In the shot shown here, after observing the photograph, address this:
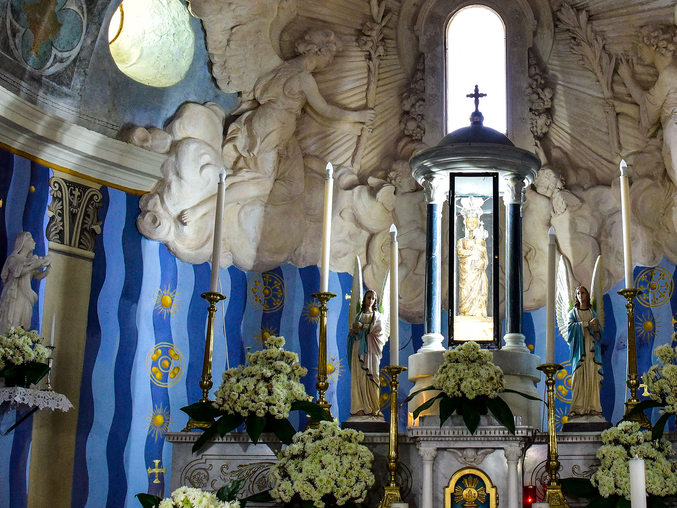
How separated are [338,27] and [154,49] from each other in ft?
6.58

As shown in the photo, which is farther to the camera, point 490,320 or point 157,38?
point 157,38

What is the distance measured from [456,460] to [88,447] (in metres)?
5.10

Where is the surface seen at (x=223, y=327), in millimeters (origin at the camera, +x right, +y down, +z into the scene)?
(-1130, 728, 11585)

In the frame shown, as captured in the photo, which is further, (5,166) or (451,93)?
(451,93)

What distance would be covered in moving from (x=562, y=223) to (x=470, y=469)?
5589mm

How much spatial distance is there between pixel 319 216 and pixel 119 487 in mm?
3350

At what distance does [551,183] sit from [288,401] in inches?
210

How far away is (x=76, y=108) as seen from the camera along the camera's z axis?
1135 cm

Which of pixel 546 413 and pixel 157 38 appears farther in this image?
pixel 157 38

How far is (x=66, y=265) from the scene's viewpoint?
11.1 metres

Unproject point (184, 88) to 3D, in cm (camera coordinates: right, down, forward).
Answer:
(-160, -173, 1198)

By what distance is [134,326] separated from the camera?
11274 millimetres

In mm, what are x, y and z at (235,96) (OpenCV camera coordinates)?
(-1096, -1689, 12251)

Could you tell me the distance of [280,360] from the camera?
769cm

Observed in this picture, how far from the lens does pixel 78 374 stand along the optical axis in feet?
36.0

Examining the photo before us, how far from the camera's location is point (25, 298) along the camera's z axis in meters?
10.3

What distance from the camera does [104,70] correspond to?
38.1 feet

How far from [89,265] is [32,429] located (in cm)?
162

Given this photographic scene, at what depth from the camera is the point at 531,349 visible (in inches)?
396

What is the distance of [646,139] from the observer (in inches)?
469
